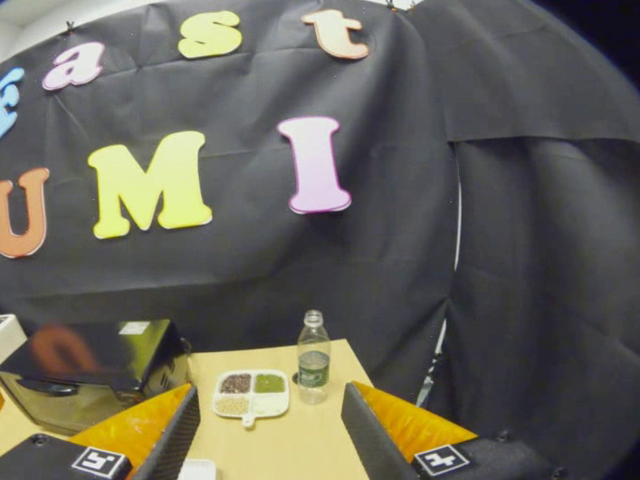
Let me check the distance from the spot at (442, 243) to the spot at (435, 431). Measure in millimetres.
898 mm

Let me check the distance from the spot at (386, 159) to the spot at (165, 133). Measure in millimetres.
631 mm

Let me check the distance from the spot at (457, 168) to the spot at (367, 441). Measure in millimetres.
939 mm

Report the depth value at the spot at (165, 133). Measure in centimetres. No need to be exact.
68 cm

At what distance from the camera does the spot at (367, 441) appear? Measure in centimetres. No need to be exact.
9 cm

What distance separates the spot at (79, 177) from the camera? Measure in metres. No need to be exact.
0.61 m

